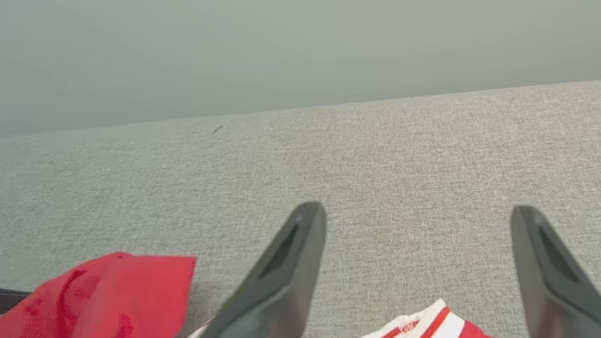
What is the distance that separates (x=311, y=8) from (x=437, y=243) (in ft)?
1.321

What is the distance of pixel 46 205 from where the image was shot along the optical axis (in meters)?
0.364

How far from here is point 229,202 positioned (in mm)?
323

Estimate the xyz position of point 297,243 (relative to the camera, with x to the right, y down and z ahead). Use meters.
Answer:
(0.000, 0.015, 0.094)

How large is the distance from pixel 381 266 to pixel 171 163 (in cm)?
19.8

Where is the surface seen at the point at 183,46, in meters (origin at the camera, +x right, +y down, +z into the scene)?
(-0.146, -0.159, 0.647)

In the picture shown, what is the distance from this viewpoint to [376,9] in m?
0.557

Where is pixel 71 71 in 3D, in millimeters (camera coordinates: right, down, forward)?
(-305, -133, 711)

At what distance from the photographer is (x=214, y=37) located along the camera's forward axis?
63.0 centimetres

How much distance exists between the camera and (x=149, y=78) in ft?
2.268

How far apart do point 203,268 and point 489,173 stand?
186mm

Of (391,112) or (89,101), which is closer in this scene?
(391,112)

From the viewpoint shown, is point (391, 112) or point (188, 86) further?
point (188, 86)

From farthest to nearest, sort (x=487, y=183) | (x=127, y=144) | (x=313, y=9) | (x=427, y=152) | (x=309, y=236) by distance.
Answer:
1. (x=313, y=9)
2. (x=127, y=144)
3. (x=427, y=152)
4. (x=487, y=183)
5. (x=309, y=236)

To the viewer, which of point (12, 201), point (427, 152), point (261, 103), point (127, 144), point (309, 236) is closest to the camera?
point (309, 236)

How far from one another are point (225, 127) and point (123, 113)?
0.367 m

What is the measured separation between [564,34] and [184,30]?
0.476m

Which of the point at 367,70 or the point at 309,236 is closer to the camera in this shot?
the point at 309,236

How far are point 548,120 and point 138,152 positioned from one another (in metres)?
0.329

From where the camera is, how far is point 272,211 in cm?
30.6

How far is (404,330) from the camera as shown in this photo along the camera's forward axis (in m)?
0.212

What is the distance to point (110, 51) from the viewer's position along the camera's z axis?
0.676 metres

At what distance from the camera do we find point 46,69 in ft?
2.355
